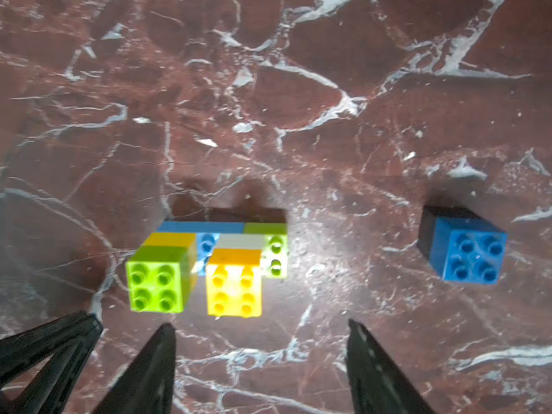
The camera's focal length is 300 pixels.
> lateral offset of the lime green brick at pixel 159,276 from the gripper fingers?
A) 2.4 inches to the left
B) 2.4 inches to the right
A
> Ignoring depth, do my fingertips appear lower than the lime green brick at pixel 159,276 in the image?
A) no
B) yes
B
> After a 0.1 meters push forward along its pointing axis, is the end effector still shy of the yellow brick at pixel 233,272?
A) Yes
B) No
B
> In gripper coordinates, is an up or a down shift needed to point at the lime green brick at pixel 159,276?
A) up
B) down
B
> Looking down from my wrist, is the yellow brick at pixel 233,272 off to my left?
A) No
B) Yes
B
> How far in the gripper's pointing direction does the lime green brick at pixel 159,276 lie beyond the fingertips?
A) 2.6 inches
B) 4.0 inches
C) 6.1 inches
A
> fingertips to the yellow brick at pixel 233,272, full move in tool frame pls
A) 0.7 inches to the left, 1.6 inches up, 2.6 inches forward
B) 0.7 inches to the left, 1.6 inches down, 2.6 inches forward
B
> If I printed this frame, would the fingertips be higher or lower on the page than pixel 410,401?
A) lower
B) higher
B
